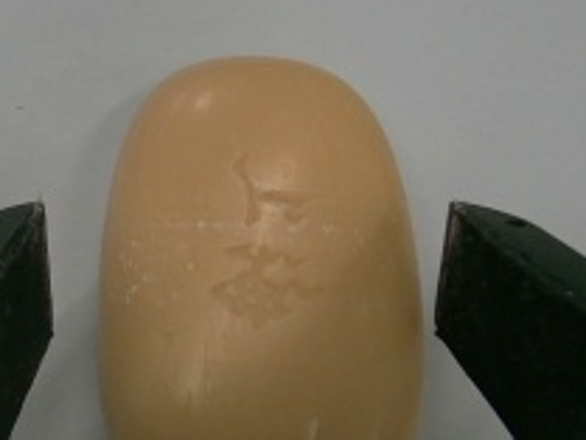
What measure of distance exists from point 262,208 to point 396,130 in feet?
0.169

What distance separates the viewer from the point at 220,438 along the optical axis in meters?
0.094

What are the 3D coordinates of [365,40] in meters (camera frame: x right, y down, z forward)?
(0.017, -0.044, 0.155)

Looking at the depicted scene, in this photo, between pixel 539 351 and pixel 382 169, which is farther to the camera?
pixel 382 169

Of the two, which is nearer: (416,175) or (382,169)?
(382,169)

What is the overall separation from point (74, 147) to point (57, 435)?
0.203ft

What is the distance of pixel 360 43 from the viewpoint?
6.09 inches

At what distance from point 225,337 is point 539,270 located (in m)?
0.046

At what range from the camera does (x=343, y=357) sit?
0.101m

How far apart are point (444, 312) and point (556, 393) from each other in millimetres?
24

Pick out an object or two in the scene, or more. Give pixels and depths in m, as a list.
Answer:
- peach soap bar (259, 292): 0.102 m

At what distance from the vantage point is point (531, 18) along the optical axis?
16.6 cm

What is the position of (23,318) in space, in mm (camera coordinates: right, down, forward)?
(-37, 14, 79)

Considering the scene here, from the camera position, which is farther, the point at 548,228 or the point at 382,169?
the point at 548,228

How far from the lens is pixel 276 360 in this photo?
0.324 ft

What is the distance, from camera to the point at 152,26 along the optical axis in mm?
147

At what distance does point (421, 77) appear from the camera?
0.502 ft

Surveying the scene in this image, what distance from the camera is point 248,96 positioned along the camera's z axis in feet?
0.381
